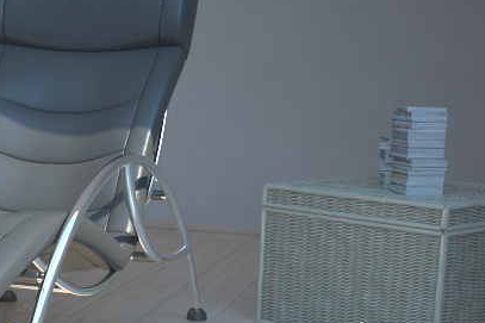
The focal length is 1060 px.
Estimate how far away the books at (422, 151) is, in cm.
356.4
